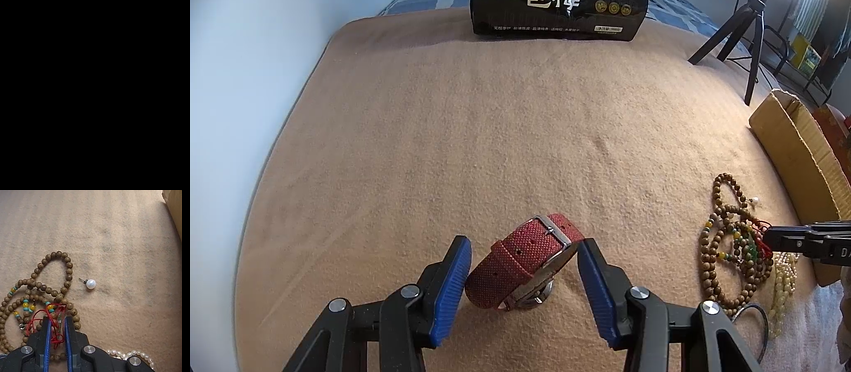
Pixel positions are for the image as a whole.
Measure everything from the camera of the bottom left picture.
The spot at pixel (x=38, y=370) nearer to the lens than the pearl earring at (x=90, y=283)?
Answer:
Yes.
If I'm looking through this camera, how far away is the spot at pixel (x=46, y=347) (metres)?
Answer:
0.080 metres.
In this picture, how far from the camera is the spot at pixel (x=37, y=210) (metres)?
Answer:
0.191 metres.
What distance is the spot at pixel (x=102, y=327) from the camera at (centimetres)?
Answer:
12.5 centimetres.
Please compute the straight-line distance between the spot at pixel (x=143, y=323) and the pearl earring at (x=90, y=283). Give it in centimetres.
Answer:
5.9 centimetres.
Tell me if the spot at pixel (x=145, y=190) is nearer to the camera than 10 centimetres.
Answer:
No.
